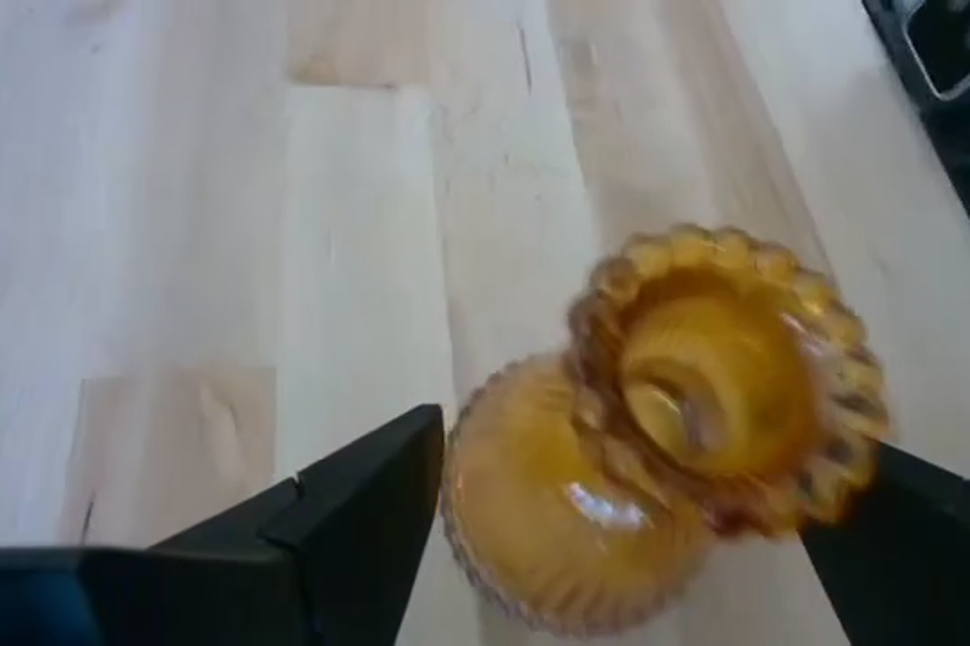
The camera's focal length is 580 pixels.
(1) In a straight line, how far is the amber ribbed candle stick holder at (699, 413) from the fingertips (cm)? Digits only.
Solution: 3.8
